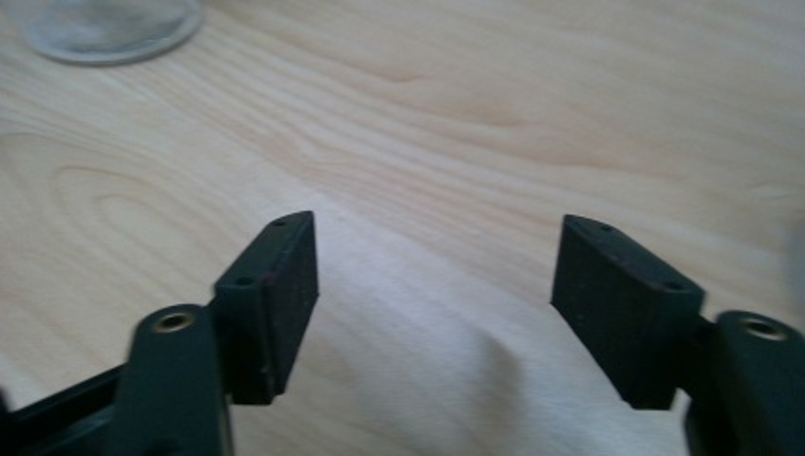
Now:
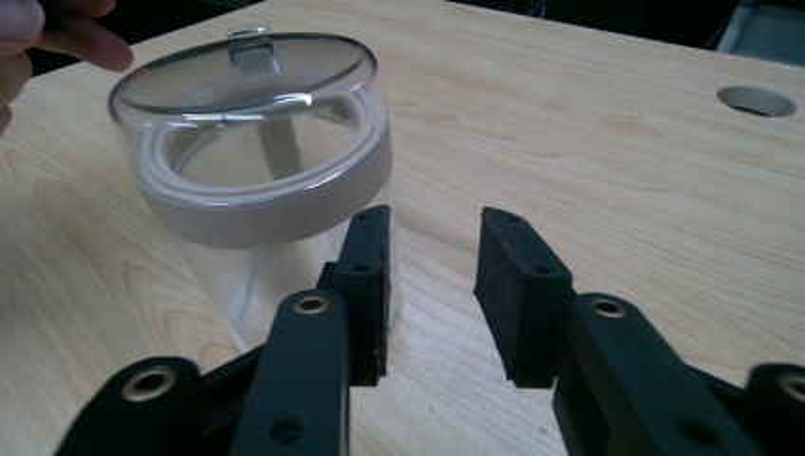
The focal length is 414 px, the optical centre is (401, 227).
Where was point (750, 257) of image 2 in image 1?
[662, 85]
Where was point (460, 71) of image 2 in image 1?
out of view
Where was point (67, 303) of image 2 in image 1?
out of view
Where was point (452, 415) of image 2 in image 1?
[366, 221]
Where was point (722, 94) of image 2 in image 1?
out of view
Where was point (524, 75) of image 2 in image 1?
out of view
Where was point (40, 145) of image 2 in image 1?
out of view
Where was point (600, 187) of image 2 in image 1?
[525, 23]
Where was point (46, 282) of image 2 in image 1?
out of view
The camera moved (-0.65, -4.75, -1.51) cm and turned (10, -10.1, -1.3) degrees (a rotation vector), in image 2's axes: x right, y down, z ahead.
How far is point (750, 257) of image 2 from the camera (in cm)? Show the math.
Same point in image 1: (662, 85)
Lens distortion: small
Corrected for the turn = (662, 85) rotated by (-10, 10.1, 1.3) degrees = (765, 155)
Shift in y = 155 - 257 = -102 px
Pixels from centre = 155 - 227 = -72 px
Depth = (focal length * move down - pixels from centre * move ahead) / shift = (414 * (-4.75) - (-72) * (-1.51)) / (-102) = (-1966.5 - 108.72) / (-102) = -2075.22 / (-102) = 20.3 cm
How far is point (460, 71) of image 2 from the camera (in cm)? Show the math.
Same point in image 1: out of view, so can't triangulate
Estimated depth ≈ 36.5 cm
